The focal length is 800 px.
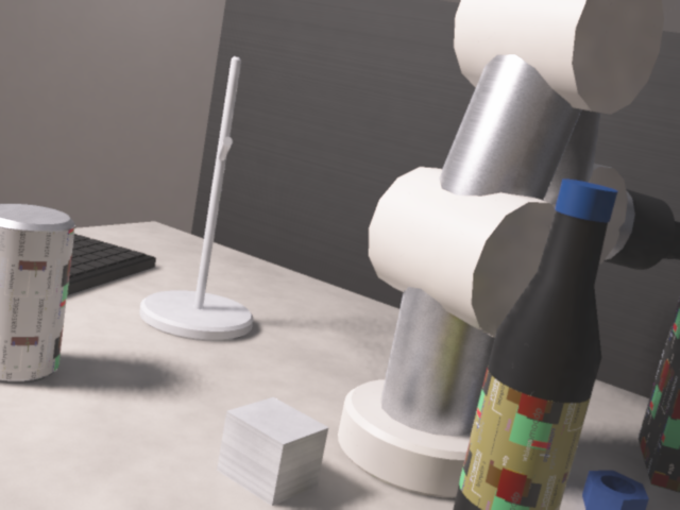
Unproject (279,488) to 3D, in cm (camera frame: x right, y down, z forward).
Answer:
(-3.7, 14.4, 49.8)

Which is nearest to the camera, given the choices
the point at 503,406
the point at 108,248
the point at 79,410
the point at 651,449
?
the point at 503,406

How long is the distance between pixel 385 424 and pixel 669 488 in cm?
24.2

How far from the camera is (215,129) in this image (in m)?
1.215

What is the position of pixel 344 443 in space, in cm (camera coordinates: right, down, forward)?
(0.3, 13.5, 57.6)

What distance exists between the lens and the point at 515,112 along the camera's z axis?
20.63 inches

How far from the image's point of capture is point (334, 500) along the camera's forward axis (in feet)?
1.694

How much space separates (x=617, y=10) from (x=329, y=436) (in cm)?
35.7

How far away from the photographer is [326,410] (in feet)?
2.124

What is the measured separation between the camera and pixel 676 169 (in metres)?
0.876

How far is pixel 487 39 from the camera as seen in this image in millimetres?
545

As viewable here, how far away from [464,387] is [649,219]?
0.932ft

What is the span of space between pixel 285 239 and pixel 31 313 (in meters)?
0.609

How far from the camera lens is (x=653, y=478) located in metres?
0.625

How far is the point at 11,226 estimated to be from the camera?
1.831 feet

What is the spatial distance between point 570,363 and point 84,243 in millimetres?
649

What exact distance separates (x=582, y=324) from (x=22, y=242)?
0.378 meters

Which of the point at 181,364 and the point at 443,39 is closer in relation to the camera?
the point at 181,364

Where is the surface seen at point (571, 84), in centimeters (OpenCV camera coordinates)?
(14.6, -10.7, 50.6)

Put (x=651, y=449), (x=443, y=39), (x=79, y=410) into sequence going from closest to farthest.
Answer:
(x=79, y=410), (x=651, y=449), (x=443, y=39)

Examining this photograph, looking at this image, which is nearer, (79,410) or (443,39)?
(79,410)

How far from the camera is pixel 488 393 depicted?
460mm
